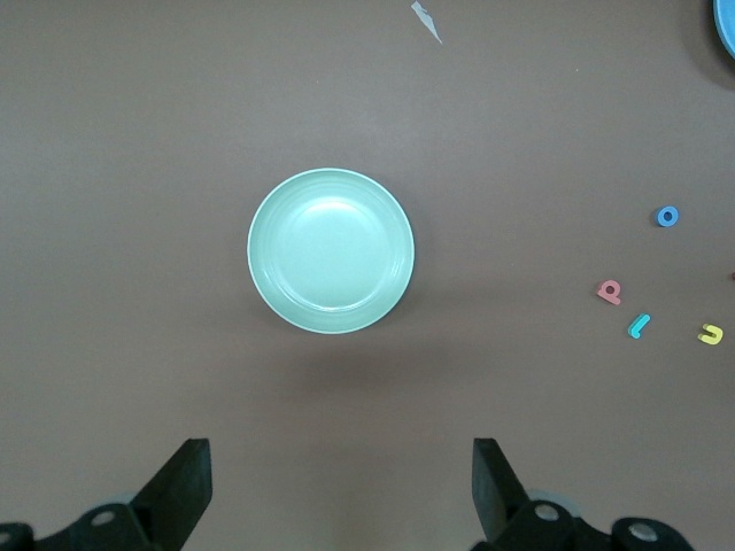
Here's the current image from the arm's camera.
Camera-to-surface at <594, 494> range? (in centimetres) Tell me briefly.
The surface at <594, 494> sits 60.5 cm from the camera.
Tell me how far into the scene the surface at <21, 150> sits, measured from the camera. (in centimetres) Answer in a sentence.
The distance from the camera to the surface at <21, 150> is 53.1 cm.
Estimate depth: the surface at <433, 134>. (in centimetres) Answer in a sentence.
The surface at <433, 134> appears at a camera distance of 52.8 cm.
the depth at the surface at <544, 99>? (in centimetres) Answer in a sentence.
From the lens, the surface at <544, 99> is about 52.1 cm away.
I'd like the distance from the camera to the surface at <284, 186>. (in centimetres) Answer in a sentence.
The estimated depth of the surface at <284, 186> from the camera is 51.5 cm.
